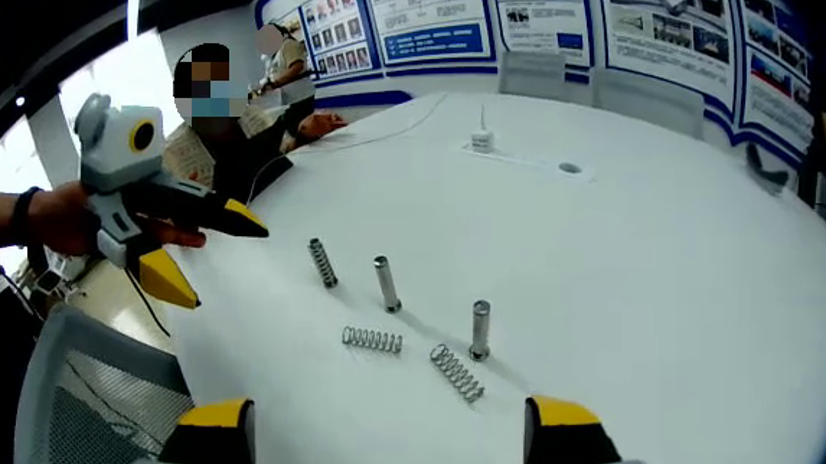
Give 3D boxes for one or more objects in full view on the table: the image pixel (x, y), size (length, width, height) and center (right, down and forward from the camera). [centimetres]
- silver metal pin: [479, 350]; [1.4, 0.9, 5.8]; [4.9, 7.3, 20.6] cm
- silver metal pin: [392, 304]; [1.4, 1.3, 5.7]; [-2.1, 4.8, 26.1] cm

